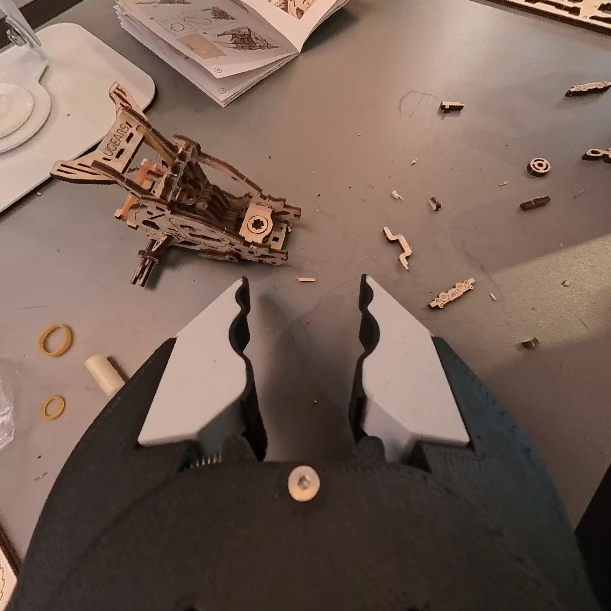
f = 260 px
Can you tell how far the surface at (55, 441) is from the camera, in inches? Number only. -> 5.7
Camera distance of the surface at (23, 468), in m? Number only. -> 0.141
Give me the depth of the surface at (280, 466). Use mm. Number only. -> 52
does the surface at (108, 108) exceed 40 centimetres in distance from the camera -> nope
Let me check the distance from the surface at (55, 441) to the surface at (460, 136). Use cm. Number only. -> 33.3
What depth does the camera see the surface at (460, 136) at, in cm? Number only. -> 19.4
